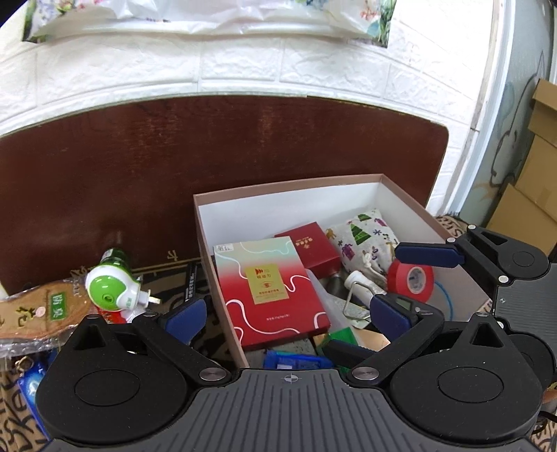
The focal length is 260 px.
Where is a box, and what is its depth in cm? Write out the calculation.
Pixel: (318, 255)
Edges: (294, 228), (337, 272)
Apparent span = √((337 - 294)² + (272 - 228)²) = 62 px
Real span ≈ 9.0 cm
Distance = focal length · real span / apparent span = 260 · 9.0 / 62 = 37.7 cm
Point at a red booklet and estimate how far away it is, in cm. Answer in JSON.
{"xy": [271, 300], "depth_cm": 26.9}
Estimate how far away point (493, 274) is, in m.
0.128
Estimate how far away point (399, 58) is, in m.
0.342
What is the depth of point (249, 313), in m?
0.254
